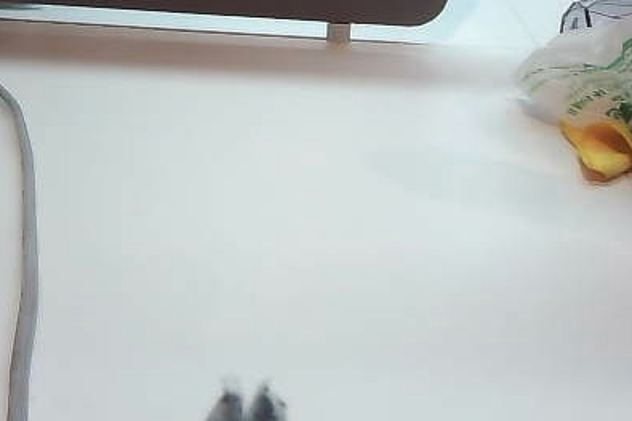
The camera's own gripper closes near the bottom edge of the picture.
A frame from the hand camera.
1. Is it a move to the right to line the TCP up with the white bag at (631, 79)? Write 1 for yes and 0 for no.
1
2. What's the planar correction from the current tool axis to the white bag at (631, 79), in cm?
Right by 21.3 cm and down by 14.5 cm.
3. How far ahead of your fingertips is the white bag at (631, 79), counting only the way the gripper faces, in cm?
About 36.8 cm.
